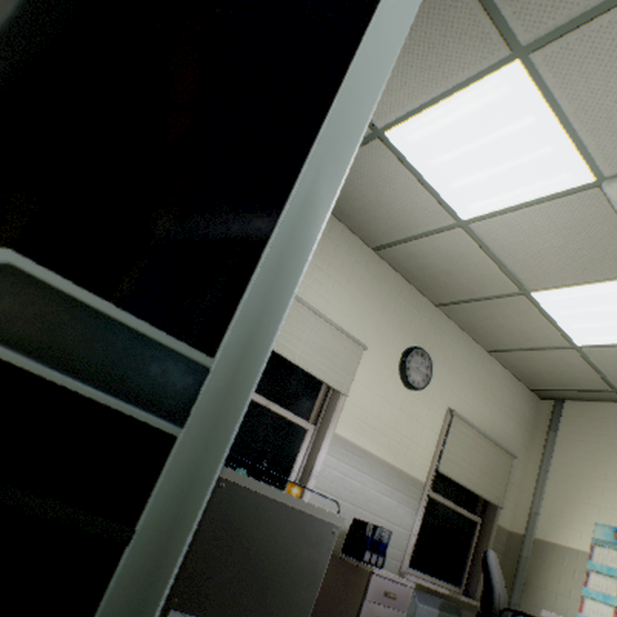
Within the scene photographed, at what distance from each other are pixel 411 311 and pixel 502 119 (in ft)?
7.41

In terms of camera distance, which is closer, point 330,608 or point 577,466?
point 330,608

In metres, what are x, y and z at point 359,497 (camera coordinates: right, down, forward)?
(0.45, 1.71, 4.28)

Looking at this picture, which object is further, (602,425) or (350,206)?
(602,425)

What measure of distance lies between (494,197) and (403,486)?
2743mm

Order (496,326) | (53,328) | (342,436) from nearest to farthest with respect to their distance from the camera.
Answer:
(53,328) < (342,436) < (496,326)

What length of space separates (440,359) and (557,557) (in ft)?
8.12

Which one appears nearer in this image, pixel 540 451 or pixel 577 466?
pixel 577 466

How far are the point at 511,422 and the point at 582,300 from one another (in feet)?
7.18

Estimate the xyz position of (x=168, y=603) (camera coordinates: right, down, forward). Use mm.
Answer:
(-399, 843, 1316)

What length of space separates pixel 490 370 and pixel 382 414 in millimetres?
1805

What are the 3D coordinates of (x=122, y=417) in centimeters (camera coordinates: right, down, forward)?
(-26, 15, 67)

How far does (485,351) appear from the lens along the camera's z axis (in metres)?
5.64

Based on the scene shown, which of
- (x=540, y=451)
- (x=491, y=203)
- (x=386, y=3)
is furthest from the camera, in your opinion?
(x=540, y=451)

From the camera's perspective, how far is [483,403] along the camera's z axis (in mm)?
5532

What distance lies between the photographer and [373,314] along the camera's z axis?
4.63 meters

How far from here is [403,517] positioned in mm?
4584

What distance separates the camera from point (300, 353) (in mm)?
4001

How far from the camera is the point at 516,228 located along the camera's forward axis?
3.73 m

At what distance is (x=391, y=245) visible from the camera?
4525 mm

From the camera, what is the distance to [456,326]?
5.37m

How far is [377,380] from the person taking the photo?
4572 millimetres

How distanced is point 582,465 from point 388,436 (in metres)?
2.52
